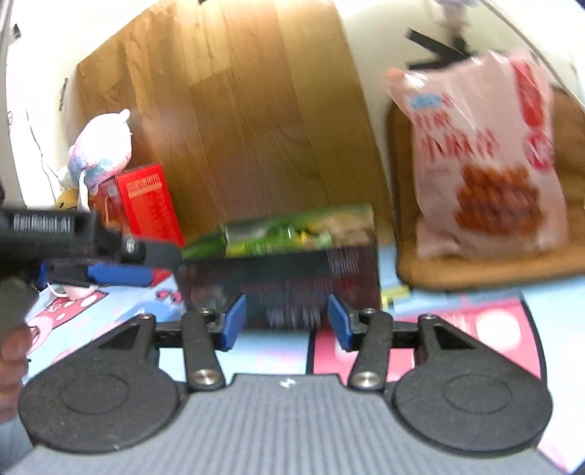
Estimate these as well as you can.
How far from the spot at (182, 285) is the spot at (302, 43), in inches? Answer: 13.7in.
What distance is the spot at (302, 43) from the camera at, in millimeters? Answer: 313mm.
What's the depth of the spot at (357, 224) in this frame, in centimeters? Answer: 30.6cm.
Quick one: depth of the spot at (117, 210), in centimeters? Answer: 39.4cm.
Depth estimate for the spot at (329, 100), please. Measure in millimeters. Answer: 333mm.
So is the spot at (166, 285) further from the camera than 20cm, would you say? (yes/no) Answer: Yes.
